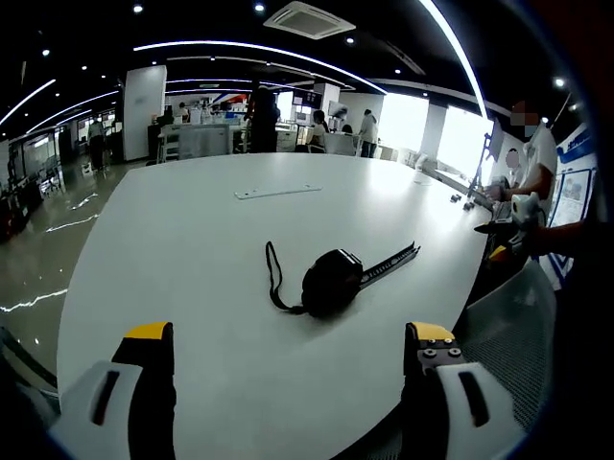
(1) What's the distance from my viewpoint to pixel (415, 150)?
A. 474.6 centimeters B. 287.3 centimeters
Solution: A
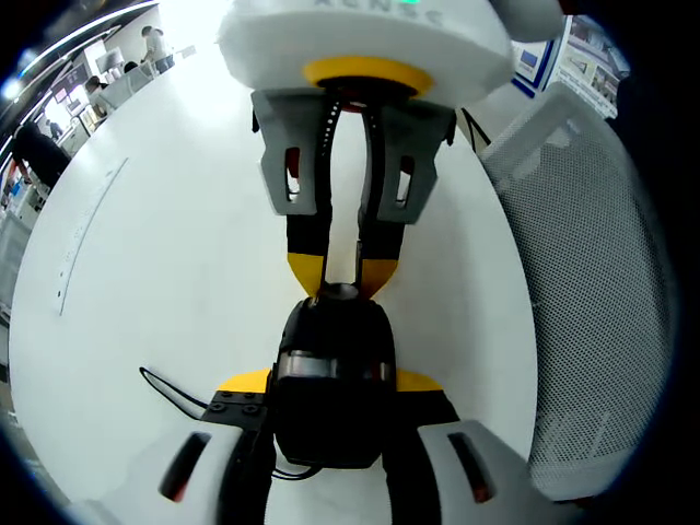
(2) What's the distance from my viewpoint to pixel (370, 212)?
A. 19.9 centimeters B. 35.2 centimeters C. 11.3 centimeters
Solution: C
